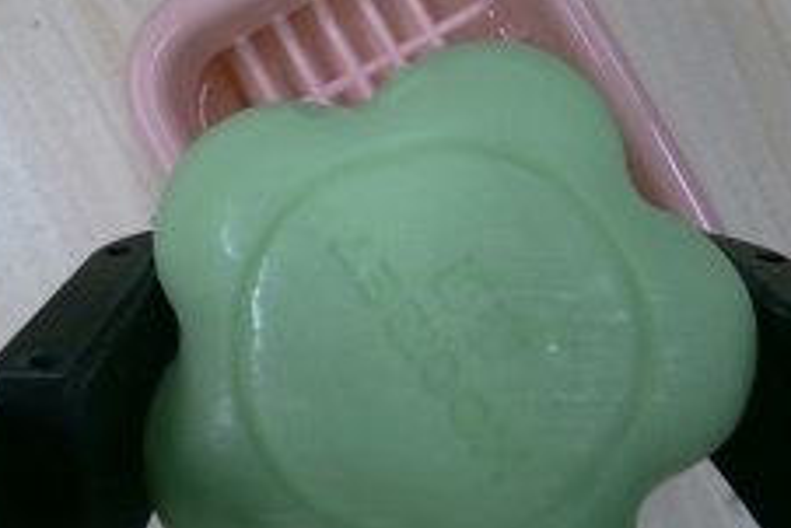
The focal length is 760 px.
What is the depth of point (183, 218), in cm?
7.5
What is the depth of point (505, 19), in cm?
15.1
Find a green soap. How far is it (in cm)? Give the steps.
Pixel: (463, 365)
Edges: (185, 326), (751, 354)
Apparent size = sqrt((751 - 185)**2 + (354 - 326)**2) = 567 px
Actual size ~ 5.5 cm
Distance from the camera = focal length * actual size / apparent size = 760 * 5.5 / 567 = 7.4 cm
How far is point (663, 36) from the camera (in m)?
0.172
